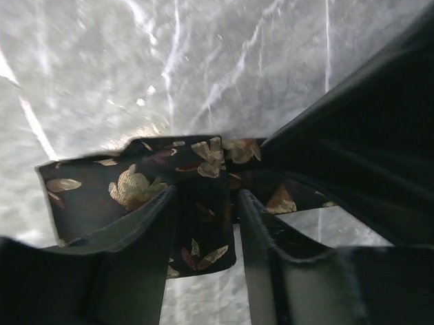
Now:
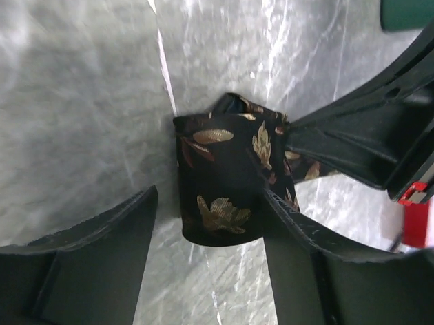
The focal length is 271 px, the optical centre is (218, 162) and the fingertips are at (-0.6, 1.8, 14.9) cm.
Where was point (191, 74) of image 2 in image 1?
[62, 122]
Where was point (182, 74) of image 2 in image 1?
[51, 125]
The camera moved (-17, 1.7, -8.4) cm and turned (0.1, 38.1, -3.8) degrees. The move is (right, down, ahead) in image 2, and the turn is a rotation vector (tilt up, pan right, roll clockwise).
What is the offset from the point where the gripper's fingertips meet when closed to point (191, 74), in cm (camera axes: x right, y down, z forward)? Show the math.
In image 1: (62, 122)
Lens distortion: small
With the camera's turn undone = (62, 122) rotated by (-0.1, -38.1, 3.8) degrees = (-441, 36)
Disparity in x = -441 - 191 = -632 px
Pixels from centre = -441 - 218 = -659 px
Depth = (focal length * move right - pixels from centre * move ahead) / disparity = (271 * (-17) - (-659) * (-8.4)) / (-632) = (-4607 - 5535.6) / (-632) = -10142.6 / (-632) = 16.0 cm
Right of the camera = (x - centre x) * depth / focal length = (191 - 218) * 16.0 / 271 = -1.6 cm
Down from the camera = (y - centre y) * depth / focal length = (74 - 162) * 16.0 / 271 = -5.2 cm
Offset = (right, down, depth) - fingertips = (-1.6, -5.2, 16.0) - (-0.6, 1.8, 14.9) = (-1.0, -7.0, 1.1) cm
If I closed now, would that point be between the fingertips? no
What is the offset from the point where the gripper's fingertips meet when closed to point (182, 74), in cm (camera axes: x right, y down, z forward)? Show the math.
In image 1: (51, 125)
Lens distortion: small
With the camera's turn undone = (51, 125) rotated by (-0.1, -38.1, 3.8) degrees = (-503, 34)
Disparity in x = -503 - 182 = -685 px
Pixels from centre = -503 - 218 = -721 px
Depth = (focal length * move right - pixels from centre * move ahead) / disparity = (271 * (-17) - (-721) * (-8.4)) / (-685) = (-4607 - 6056.4) / (-685) = -10663.4 / (-685) = 15.6 cm
Right of the camera = (x - centre x) * depth / focal length = (182 - 218) * 15.6 / 271 = -2.1 cm
Down from the camera = (y - centre y) * depth / focal length = (74 - 162) * 15.6 / 271 = -5.1 cm
Offset = (right, down, depth) - fingertips = (-2.1, -5.1, 15.6) - (-0.6, 1.8, 14.9) = (-1.5, -6.9, 0.7) cm
If I closed now, would that point be between the fingertips? no
